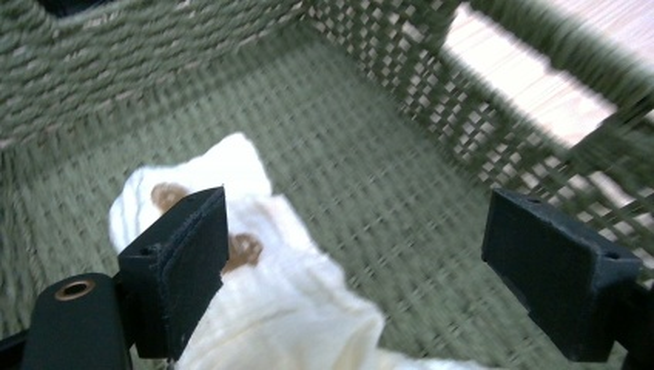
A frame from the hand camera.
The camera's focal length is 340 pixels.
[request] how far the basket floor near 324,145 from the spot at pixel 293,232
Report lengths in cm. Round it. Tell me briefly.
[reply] approx 7cm
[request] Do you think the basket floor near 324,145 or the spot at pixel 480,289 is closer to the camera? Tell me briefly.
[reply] Should be the spot at pixel 480,289.
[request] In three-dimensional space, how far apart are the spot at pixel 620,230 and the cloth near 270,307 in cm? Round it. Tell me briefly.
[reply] It's about 17cm.
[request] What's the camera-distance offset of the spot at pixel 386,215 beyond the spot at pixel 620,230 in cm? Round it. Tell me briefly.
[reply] Around 6cm deeper.
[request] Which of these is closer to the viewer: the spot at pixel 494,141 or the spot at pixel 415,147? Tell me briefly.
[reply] The spot at pixel 494,141 is closest.
